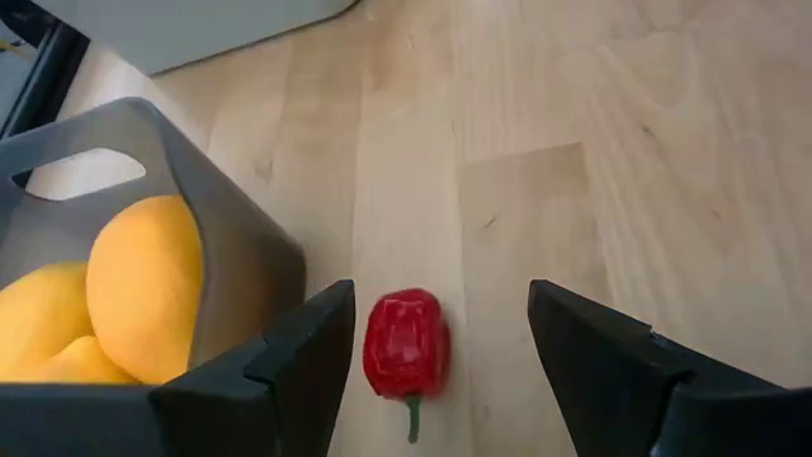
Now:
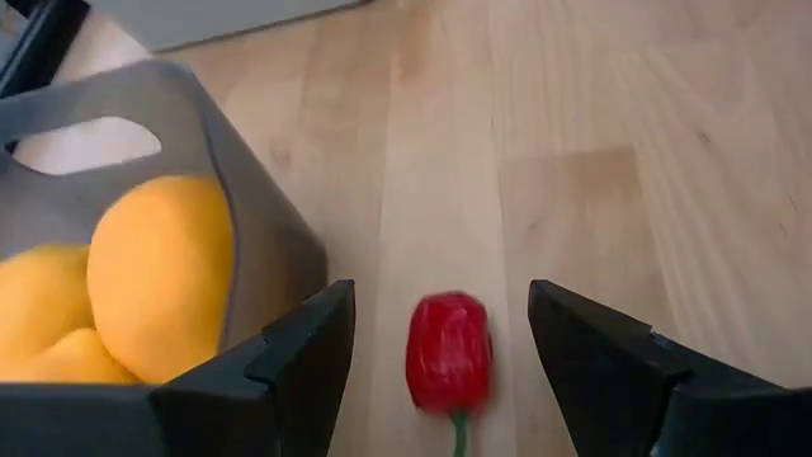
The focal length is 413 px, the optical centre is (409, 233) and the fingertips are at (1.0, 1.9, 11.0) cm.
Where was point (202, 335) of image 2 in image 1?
[182, 337]
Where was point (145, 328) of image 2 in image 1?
[135, 333]
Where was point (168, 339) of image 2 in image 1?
[154, 342]
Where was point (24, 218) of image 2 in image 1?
[35, 240]
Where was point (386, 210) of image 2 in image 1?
[357, 214]
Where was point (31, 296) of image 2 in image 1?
[41, 309]
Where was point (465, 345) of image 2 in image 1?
[420, 337]
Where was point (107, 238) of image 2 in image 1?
[102, 254]
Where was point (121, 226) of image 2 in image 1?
[111, 245]
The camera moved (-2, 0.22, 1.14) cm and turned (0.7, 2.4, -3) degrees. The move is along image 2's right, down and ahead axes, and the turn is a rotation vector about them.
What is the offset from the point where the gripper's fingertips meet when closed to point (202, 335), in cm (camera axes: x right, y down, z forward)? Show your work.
Same point in image 1: (182, 337)
Lens distortion: small
Without the rotation = (182, 337) rotated by (-0.7, -2.4, 3) degrees = (153, 332)
Parallax in x = 153 - 202 = -49 px
Pixels from centre = 153 - 409 = -256 px
Depth = (focal length * move right - pixels from centre * move ahead) / parallax = (413 * (-2) - (-256) * 1.14) / (-49) = (-826 - (-291.84)) / (-49) = -534.16 / (-49) = 10.9 cm
Right of the camera = (x - centre x) * depth / focal length = (202 - 409) * 10.9 / 413 = -5.5 cm
Down from the camera = (y - centre y) * depth / focal length = (335 - 233) * 10.9 / 413 = 2.7 cm
Offset = (right, down, depth) - fingertips = (-5.5, 2.7, 10.9) - (1.0, 1.9, 11.0) = (-6.5, 0.8, -0.1) cm
Would the fingertips close on that exact spot? no
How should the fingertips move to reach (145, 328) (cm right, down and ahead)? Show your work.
Same point in image 1: (135, 333)
Lens distortion: small
Without the rotation = (135, 333) rotated by (-0.7, -2.4, 3) degrees = (103, 326)
Parallax in x = 103 - 145 = -42 px
Pixels from centre = 103 - 409 = -306 px
Depth = (focal length * move right - pixels from centre * move ahead) / parallax = (413 * (-2) - (-306) * 1.14) / (-42) = (-826 - (-348.84)) / (-42) = -477.16 / (-42) = 11.4 cm
Right of the camera = (x - centre x) * depth / focal length = (145 - 409) * 11.4 / 413 = -7.3 cm
Down from the camera = (y - centre y) * depth / focal length = (328 - 233) * 11.4 / 413 = 2.6 cm
Offset = (right, down, depth) - fingertips = (-7.3, 2.6, 11.4) - (1.0, 1.9, 11.0) = (-8.3, 0.7, 0.4) cm
Would the fingertips close on that exact spot? no
